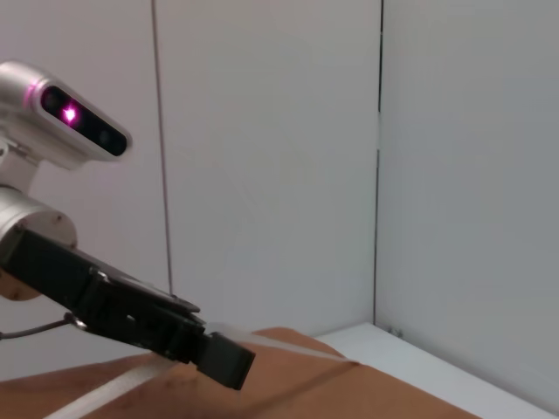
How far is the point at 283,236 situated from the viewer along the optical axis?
864mm

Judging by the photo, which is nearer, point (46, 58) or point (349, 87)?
point (46, 58)

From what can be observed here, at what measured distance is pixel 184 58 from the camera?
71.7 centimetres

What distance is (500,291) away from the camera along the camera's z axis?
29.47 inches

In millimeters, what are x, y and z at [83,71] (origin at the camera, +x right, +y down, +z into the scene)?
(-247, -171, 653)

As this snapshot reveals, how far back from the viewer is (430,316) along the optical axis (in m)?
0.88

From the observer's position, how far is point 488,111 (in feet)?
2.42

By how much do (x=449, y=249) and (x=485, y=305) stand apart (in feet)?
0.33

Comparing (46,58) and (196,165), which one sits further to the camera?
(196,165)

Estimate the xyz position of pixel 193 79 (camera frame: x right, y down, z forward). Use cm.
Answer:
(-12.7, -18.0, 73.1)

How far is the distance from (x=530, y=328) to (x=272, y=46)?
0.54 m

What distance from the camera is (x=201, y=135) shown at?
753mm

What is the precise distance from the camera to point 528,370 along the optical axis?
0.72m

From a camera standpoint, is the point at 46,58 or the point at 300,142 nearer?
the point at 46,58

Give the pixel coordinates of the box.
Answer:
(348, 392)

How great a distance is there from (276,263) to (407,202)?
24.4 centimetres

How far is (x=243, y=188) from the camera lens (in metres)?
0.81

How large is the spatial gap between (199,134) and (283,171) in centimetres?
15.5
